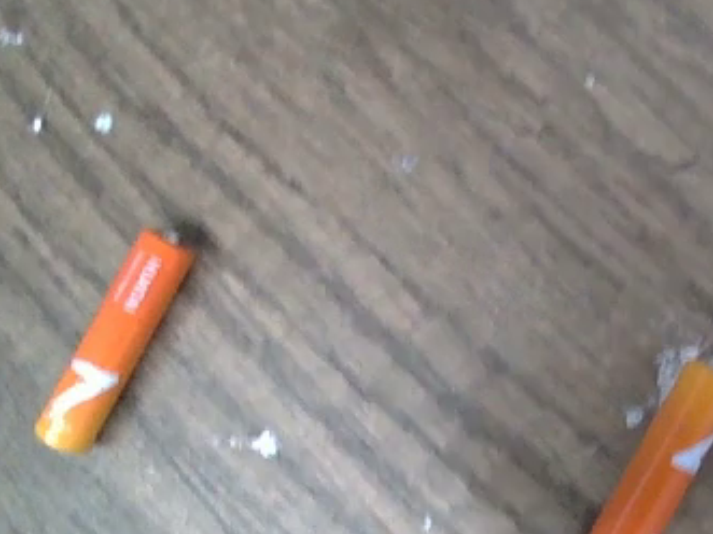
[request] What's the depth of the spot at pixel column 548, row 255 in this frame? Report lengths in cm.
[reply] 14.6
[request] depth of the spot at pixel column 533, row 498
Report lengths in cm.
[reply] 14.2
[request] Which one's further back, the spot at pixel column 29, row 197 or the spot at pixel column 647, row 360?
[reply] spot at pixel column 29, row 197
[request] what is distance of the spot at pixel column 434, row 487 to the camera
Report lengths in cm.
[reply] 14.7
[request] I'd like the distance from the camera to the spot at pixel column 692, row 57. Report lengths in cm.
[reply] 14.3
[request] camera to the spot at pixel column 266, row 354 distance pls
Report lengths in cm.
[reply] 15.8
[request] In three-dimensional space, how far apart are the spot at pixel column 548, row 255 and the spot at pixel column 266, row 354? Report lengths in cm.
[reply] 5.5
